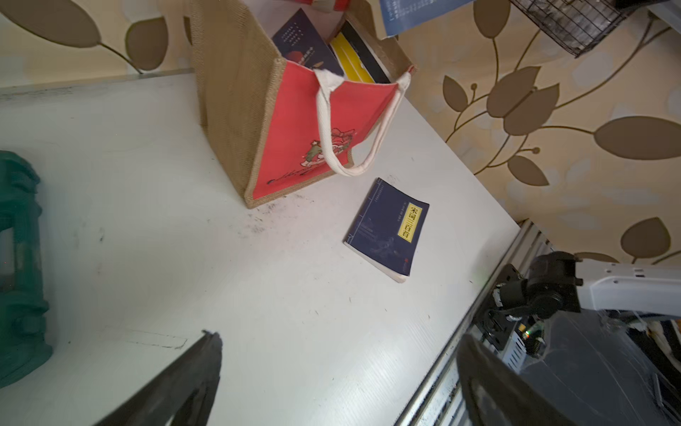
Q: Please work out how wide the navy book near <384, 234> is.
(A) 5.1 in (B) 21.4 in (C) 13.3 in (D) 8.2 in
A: A
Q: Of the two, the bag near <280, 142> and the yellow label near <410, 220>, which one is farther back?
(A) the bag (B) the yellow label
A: B
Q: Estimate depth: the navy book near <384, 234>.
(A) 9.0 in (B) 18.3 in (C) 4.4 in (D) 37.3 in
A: B
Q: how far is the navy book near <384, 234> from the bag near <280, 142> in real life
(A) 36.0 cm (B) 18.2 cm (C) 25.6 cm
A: C
